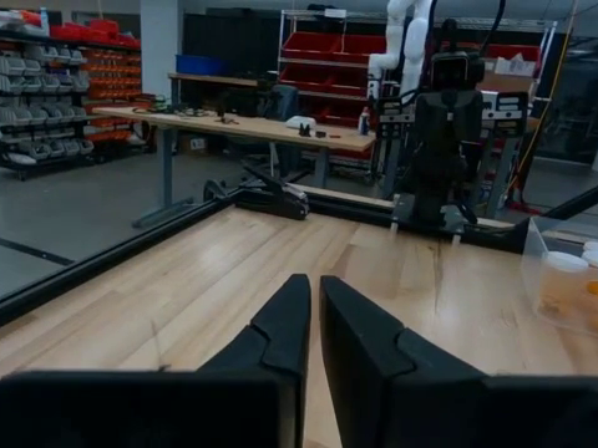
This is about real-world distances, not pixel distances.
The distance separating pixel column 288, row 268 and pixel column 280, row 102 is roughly two hundred seventy-five centimetres.
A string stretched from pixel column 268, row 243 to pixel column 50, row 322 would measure thirty-two centimetres.
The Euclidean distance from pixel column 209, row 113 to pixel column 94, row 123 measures one hundred eighty-nine centimetres.
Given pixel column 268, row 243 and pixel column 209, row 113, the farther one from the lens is pixel column 209, row 113.
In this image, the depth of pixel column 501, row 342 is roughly forty-four centimetres.
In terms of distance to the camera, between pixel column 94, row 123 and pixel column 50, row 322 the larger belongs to pixel column 94, row 123.
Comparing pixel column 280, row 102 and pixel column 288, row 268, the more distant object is pixel column 280, row 102.
